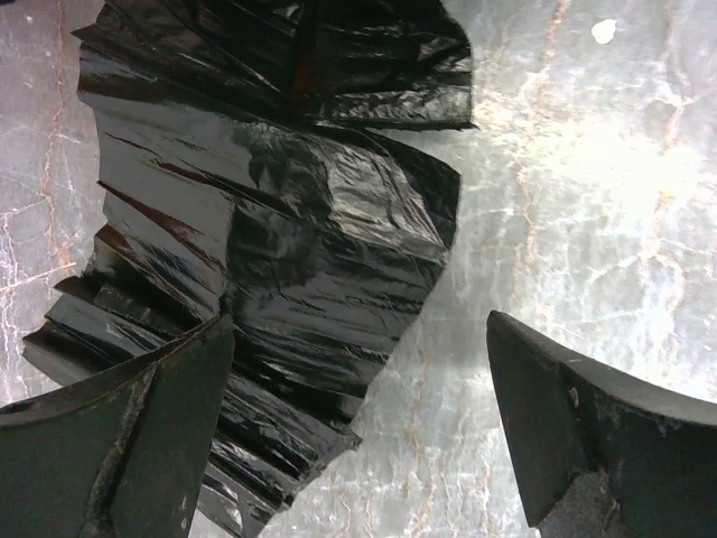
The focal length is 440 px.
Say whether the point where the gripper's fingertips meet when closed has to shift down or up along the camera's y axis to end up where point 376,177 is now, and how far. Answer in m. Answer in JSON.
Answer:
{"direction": "up", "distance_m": 0.047}

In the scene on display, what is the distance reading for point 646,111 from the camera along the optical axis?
0.149m

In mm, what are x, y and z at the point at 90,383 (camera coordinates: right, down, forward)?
(-56, 23, 89)

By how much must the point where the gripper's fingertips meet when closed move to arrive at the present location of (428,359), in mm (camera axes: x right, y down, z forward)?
(27, 16, 25)

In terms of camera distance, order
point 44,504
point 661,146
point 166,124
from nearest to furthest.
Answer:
1. point 44,504
2. point 166,124
3. point 661,146

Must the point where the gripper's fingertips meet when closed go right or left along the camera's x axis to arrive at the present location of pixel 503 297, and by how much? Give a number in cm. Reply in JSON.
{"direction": "right", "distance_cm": 5.5}

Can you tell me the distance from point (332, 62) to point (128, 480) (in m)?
0.126

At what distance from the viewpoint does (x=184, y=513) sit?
10.9cm

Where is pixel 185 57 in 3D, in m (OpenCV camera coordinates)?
(-0.054, -0.064, 0.131)

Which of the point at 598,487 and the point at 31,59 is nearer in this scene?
the point at 598,487

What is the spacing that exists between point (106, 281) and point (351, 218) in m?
0.106

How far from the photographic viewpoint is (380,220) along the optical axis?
13.2 cm

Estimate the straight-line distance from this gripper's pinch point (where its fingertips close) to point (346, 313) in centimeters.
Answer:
0.7

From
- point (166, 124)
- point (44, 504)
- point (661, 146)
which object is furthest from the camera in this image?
point (661, 146)

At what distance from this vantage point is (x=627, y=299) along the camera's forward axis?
0.534 feet

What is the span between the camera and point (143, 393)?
8.9 cm

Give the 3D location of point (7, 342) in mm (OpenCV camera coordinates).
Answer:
(-155, 31, 189)

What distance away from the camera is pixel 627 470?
0.233 ft

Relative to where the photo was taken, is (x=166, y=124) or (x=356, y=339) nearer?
(x=166, y=124)

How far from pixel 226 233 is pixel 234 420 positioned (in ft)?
0.266

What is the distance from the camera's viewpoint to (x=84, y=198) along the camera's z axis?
172mm

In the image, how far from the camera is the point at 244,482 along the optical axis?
0.179 m

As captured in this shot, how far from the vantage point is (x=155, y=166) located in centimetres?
13.8

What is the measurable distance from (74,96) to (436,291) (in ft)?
0.511

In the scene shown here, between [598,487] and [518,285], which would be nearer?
[598,487]

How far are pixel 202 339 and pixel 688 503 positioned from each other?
11.0 cm

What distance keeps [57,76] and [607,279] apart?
21.9cm
